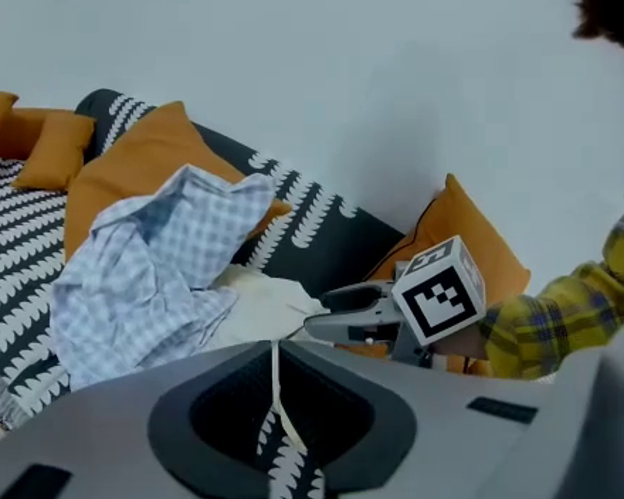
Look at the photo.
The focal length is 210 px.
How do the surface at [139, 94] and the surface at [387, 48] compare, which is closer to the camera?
the surface at [387, 48]

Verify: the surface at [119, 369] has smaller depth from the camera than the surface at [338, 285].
yes

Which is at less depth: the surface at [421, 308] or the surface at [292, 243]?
the surface at [421, 308]

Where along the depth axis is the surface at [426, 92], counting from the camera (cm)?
44.9 cm

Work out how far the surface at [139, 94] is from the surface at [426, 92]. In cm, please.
89.9 cm

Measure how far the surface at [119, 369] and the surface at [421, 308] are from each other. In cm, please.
32.4 cm

